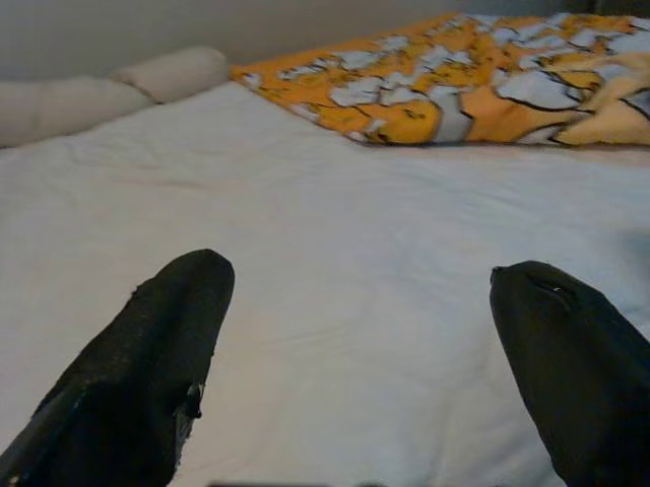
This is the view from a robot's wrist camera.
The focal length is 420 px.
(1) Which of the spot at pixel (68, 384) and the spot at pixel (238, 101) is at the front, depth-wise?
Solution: The spot at pixel (68, 384)
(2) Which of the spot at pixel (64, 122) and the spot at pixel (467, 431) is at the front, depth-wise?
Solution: The spot at pixel (467, 431)
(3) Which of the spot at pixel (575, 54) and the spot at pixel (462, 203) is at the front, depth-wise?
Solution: The spot at pixel (462, 203)
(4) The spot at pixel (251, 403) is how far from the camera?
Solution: 338 millimeters
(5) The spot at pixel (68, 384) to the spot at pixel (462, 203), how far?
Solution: 498 millimeters
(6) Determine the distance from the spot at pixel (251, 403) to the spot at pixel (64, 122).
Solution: 958 millimeters
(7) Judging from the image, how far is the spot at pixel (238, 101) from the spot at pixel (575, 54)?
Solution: 739 millimeters
